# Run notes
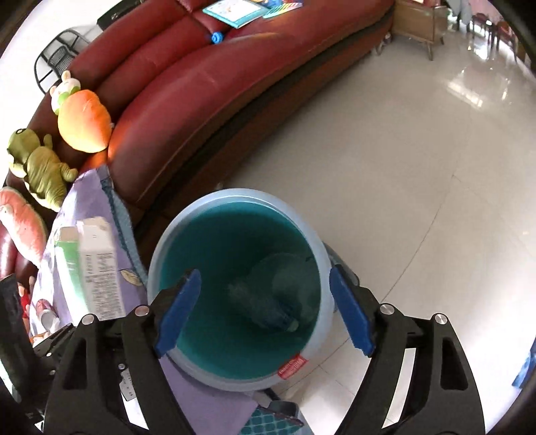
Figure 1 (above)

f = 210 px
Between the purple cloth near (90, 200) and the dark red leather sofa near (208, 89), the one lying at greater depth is the dark red leather sofa.
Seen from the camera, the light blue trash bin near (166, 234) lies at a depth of twenty-five centimetres.
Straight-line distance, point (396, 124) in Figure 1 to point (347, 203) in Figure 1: forty-four centimetres.
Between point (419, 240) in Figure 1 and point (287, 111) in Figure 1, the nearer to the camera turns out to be point (419, 240) in Figure 1.
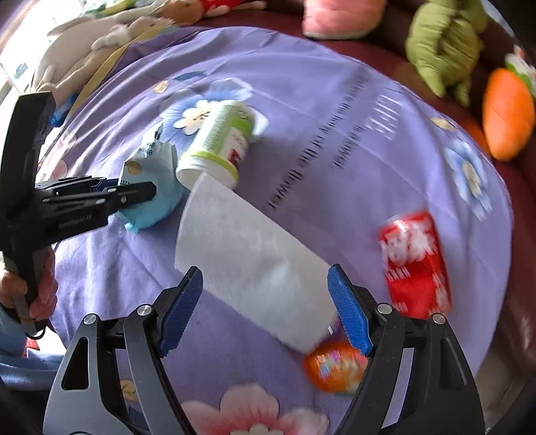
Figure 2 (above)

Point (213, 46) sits thirty centimetres from the camera.
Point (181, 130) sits twenty-three centimetres from the camera.
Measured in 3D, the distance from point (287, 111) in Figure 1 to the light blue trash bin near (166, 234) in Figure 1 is sixty-three centimetres.
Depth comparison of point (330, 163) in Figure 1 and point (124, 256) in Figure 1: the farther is point (330, 163) in Figure 1.
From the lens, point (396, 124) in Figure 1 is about sixty-seven centimetres away.
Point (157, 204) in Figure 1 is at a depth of fifty-seven centimetres.
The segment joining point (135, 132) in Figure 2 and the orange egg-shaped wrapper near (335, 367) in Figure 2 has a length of thirty-six centimetres.
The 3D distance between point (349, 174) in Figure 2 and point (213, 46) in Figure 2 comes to thirty-six centimetres.
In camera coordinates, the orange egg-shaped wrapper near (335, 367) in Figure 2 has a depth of twelve centimetres.
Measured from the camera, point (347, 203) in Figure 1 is sixty-three centimetres away.
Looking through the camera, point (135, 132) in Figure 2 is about twenty-four centimetres away.
